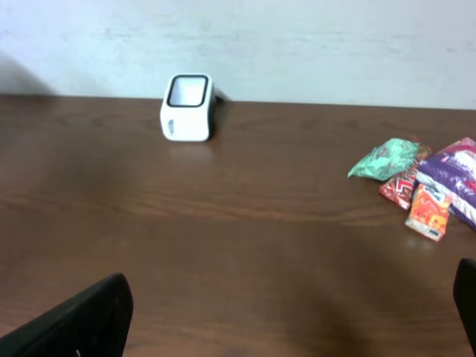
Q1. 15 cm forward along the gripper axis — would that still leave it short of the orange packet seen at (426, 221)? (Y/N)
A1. Y

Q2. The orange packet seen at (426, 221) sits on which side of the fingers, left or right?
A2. right

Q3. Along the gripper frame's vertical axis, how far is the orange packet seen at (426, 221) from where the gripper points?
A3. down: 16.6 cm

